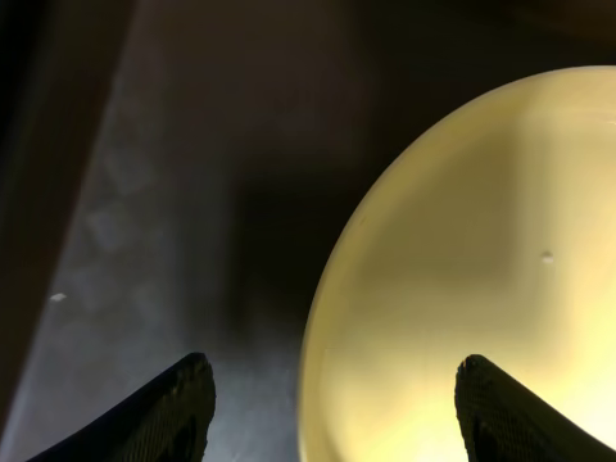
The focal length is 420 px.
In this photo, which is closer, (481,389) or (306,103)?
(481,389)

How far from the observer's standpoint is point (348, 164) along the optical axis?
0.422 feet

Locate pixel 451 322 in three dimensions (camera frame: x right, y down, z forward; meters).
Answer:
(0.045, 0.029, 0.130)

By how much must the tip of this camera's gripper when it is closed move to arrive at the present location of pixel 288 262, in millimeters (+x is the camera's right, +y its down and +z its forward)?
(-10, -24, 33)

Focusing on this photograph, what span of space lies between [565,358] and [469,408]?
69 mm

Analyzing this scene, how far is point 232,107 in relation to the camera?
0.412 feet

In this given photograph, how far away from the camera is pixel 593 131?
0.416ft

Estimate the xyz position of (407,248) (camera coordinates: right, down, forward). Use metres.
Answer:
(0.030, 0.005, 0.126)

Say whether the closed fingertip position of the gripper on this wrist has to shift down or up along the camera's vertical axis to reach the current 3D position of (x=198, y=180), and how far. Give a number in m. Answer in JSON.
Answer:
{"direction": "up", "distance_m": 0.049}

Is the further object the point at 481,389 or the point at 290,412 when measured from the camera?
the point at 290,412

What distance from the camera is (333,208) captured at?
0.423 feet

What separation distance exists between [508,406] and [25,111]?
0.436 feet

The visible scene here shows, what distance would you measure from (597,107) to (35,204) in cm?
16.8

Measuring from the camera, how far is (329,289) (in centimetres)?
11.9

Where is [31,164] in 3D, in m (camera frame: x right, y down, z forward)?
(-0.075, -0.018, 0.116)

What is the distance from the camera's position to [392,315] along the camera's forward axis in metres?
0.127

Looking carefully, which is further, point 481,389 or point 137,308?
point 137,308

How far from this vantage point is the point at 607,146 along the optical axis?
0.128 meters

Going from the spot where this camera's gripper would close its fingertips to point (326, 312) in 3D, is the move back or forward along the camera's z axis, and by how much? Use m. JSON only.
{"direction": "forward", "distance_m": 0.025}

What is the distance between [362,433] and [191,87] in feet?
0.382

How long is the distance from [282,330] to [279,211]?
37 mm

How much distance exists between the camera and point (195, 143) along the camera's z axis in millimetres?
125

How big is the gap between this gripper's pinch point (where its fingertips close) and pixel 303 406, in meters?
0.027

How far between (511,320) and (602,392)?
4.2cm

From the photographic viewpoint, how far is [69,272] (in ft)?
0.405
